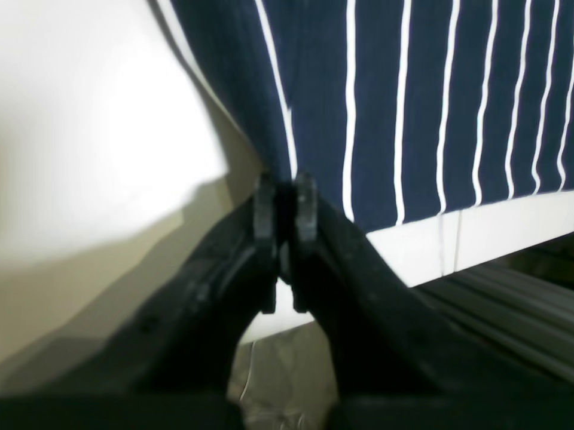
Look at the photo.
**Range to pixel (451, 366)?**
0.051 m.

**How far are pixel (445, 383) and pixel (146, 352) from each other?**
0.049 m.

**Distance of pixel (445, 383) from the lens?**
0.048 m.

**Please report the distance between the lens and pixel (383, 300).**
0.064 m.

**Distance between pixel (330, 216) and pixel (412, 315) please**
0.037 m.

**If you stretched a string from pixel (378, 298) straight to pixel (451, 366), how long would it be?**
0.018 m.

**Judging by depth only, is pixel (412, 315) nearer to the viewer than pixel (330, 216)? Write 1 for yes and 0 for no.**
1

**Say the depth of pixel (146, 352).**
0.056 m.

